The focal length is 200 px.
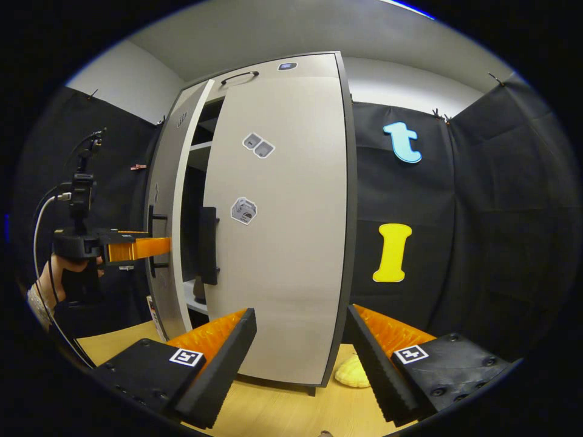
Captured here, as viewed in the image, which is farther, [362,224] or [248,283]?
[362,224]

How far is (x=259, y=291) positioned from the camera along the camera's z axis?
31.5 cm

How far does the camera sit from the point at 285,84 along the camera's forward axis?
1.079 ft

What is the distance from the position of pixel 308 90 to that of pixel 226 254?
0.404m

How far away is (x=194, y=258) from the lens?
613mm

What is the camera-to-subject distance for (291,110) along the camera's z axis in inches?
12.61

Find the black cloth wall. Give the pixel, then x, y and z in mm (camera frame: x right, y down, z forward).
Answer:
(453,243), at (831, 136, 721)

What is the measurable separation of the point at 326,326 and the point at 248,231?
0.786 ft

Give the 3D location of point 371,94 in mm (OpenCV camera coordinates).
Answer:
(495, -890, 897)

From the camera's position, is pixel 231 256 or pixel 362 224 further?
pixel 362 224

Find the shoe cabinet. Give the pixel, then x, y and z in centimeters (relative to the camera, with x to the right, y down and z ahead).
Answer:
[277, 243], at (-2.2, 4.5, 31.3)

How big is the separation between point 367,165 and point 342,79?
2.023ft

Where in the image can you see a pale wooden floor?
[296, 412]

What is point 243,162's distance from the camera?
330mm

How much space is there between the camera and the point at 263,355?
314 mm

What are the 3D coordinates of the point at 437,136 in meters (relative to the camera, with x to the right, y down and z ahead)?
(0.828, -0.542, 0.770)

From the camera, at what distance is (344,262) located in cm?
29.5

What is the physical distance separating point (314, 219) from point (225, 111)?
1.106 ft

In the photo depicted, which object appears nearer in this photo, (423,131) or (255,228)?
(255,228)

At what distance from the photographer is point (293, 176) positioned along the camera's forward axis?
313 mm
